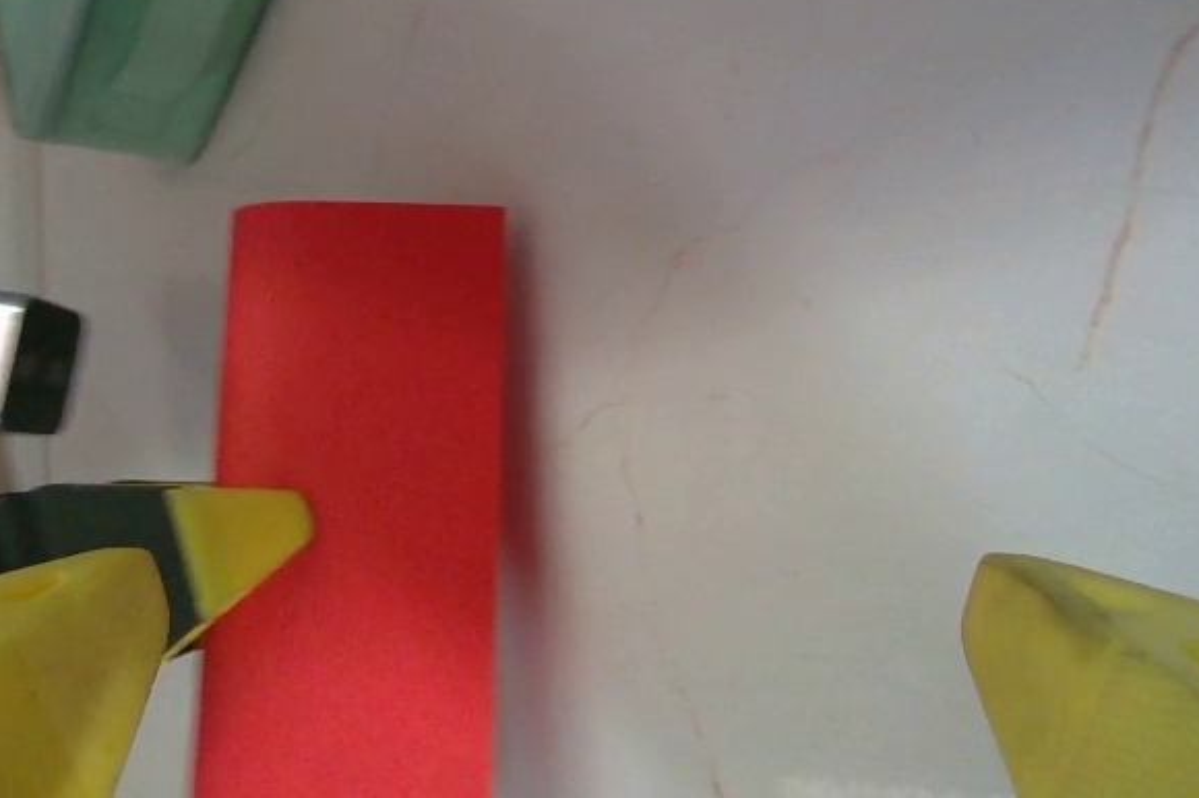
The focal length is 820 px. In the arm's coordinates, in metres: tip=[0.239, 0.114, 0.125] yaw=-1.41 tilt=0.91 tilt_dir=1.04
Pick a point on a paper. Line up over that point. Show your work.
Paper: pixel (362, 490)
Spot straight below the gripper: (939, 480)
Offset right in the image ~ -0.147 m
Offset up in the image ~ -0.014 m
Image right, in the arm's axes = (cos(yaw), sin(yaw)) = (cos(-1.41), sin(-1.41)) = (0.160, -0.987)
Image up, in the arm's axes = (-sin(yaw), cos(yaw)) = (0.987, 0.160)
Move = offset right * image right + offset up * image up = -0.147 * (0.160, -0.987) + (-0.014) * (0.987, 0.160) = (-0.037, 0.143) m
Goal = tip + move = (0.239, 0.114) + (-0.037, 0.143) = (0.202, 0.257) m
Length of the move = sqrt((-0.037)**2 + 0.143**2) = 0.148 m
Lined up to begin with (within 0.02 m)? 0.148 >= 0.02, so no
